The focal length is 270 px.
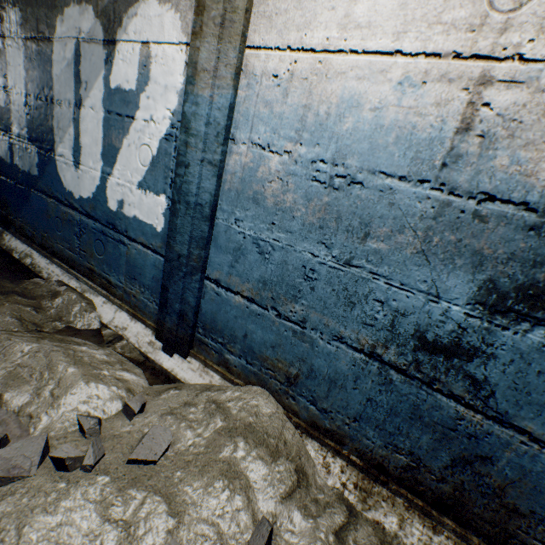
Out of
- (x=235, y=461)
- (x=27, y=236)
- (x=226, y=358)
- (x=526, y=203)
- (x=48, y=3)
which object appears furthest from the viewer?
(x=27, y=236)

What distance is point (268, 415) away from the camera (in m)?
1.23

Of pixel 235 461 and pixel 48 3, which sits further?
pixel 48 3

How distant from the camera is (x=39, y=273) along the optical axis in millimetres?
2100

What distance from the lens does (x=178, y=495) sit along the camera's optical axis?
95cm

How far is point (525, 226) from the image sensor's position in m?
0.76

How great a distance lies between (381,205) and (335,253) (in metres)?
0.23

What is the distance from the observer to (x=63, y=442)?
3.34ft

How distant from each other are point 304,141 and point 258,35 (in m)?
0.44

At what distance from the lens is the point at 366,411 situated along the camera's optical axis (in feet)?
3.57

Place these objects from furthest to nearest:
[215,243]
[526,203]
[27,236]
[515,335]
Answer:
1. [27,236]
2. [215,243]
3. [515,335]
4. [526,203]

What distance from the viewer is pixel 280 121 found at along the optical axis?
1045 millimetres

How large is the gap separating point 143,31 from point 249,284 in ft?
4.27

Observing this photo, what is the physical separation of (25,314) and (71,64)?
1498 mm

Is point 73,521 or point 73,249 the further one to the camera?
point 73,249

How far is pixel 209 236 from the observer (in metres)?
1.29

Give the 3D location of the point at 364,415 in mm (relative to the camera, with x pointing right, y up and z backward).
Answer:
(369, -578, -1098)

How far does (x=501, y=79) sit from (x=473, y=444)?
1115mm

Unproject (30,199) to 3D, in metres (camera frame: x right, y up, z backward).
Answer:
(-1.91, 0.57, -2.15)

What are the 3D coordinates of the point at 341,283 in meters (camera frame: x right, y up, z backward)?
(0.26, -0.04, -1.04)

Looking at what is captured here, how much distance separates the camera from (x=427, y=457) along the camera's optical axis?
39.5 inches

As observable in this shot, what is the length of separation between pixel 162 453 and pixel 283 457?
1.56 feet

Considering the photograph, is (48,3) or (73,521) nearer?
(73,521)
